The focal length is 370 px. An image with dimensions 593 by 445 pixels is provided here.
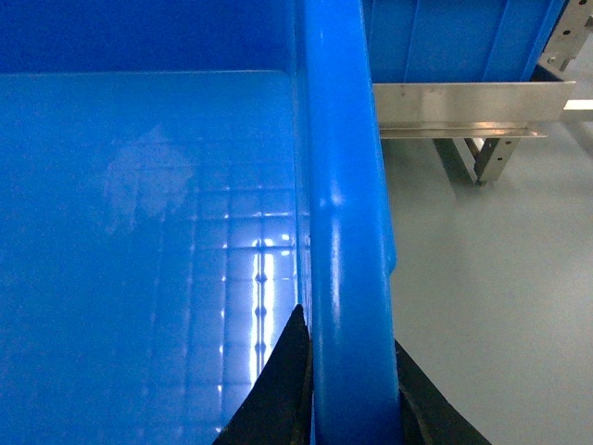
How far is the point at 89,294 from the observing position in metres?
0.231

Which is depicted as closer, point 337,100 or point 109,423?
point 337,100

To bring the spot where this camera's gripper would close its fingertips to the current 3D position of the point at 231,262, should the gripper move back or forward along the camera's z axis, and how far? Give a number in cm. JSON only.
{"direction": "forward", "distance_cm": 13.8}

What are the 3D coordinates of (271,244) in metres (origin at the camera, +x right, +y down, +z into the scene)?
(-0.021, 0.009, 0.250)

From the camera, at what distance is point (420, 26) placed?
575 millimetres

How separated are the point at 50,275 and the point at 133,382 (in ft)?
0.294

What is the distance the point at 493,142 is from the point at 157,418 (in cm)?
94.8

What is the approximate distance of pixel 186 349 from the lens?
0.217 m

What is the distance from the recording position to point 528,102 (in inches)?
26.57

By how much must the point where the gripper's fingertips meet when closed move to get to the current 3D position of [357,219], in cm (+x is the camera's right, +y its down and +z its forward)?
(0.3, -2.5, -2.2)

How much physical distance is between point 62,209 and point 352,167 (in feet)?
0.805

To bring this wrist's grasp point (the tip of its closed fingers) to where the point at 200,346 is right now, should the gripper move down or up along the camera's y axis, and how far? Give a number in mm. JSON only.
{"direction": "down", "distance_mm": 45}

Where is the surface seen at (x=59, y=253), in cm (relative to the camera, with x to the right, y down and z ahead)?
(-15.9, 1.5, 24.2)

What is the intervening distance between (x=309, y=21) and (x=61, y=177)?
240 mm

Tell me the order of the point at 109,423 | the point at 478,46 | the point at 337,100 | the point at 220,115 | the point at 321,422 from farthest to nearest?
1. the point at 478,46
2. the point at 220,115
3. the point at 109,423
4. the point at 337,100
5. the point at 321,422

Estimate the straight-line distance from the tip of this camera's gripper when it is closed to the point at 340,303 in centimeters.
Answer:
3.0

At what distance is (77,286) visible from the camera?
0.765ft

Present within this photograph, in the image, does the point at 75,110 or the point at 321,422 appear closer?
the point at 321,422

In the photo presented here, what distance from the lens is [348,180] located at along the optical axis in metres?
0.083

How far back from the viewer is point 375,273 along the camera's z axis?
76 mm

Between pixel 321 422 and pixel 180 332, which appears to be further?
pixel 180 332

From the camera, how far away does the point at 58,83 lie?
29.2 cm

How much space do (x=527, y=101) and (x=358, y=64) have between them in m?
0.733

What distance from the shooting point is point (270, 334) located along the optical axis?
0.235m

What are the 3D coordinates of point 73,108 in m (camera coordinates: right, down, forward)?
(-0.175, -0.093, 0.284)

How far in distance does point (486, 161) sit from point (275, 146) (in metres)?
0.843

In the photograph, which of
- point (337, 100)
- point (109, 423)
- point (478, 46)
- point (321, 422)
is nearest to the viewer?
point (321, 422)
